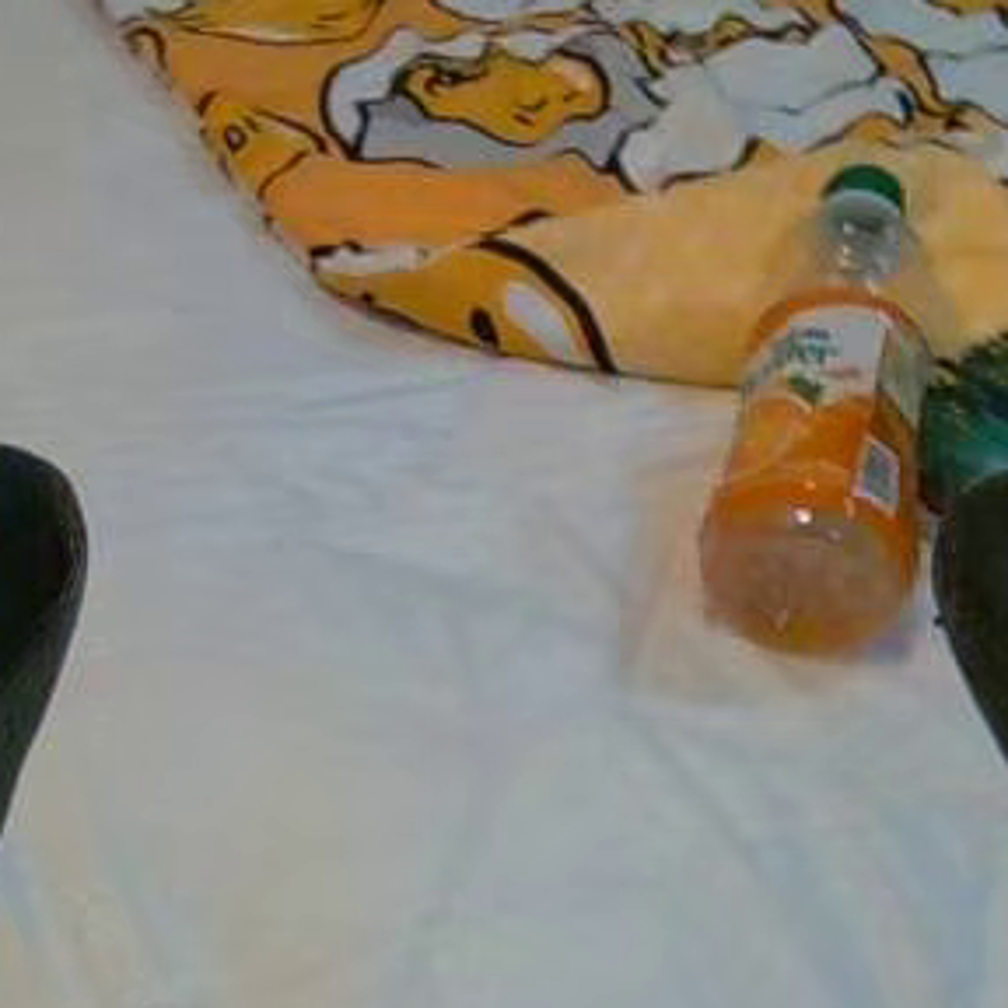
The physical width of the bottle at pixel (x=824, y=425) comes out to 4.9cm.
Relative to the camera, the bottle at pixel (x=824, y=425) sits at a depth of 37.0cm.
